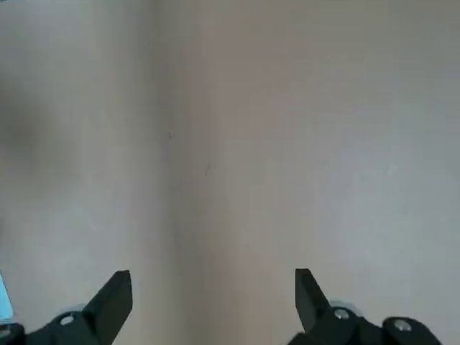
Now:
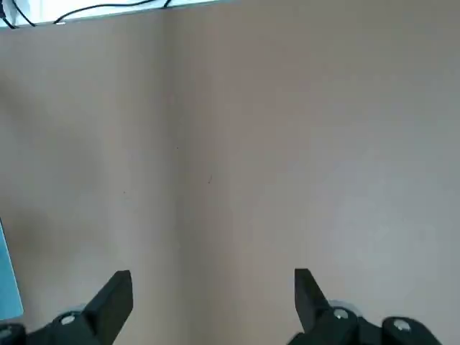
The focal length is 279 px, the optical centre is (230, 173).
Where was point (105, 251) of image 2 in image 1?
[95, 248]
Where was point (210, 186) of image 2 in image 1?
[206, 177]
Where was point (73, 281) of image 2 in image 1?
[64, 280]
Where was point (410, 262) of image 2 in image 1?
[422, 255]
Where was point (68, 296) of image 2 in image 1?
[59, 296]
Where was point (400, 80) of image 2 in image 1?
[418, 55]
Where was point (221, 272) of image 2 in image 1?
[219, 269]
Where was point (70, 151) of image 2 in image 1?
[51, 142]
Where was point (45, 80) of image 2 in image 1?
[19, 63]
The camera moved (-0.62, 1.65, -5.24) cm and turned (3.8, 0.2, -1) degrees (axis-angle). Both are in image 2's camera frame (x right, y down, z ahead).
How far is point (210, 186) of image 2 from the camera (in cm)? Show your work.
Match in image 1: (206, 177)
Lens distortion: small
With the camera's turn undone = (206, 177) rotated by (-3.8, -0.2, 1) degrees = (205, 195)
Disparity in y = 195 − 186 = 9 px, too small to triangulate
Estimated depth ≈ 60.9 cm
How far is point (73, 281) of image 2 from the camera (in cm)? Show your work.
Match in image 1: (64, 280)
Lens distortion: small
With the camera's turn undone = (64, 280) rotated by (-3.8, -0.2, 1) degrees = (56, 299)
Disparity in y = 299 − 281 = 18 px
Pixels from centre = 299 − 173 = 126 px
Depth = (focal length × move down − pixels from centre × move ahead) / disparity = (279 × 1.65 − 126 × (-5.24)) / 18 = (460.35 − (-660.24)) / 18 = 1120.59 / 18 = 62.3 cm
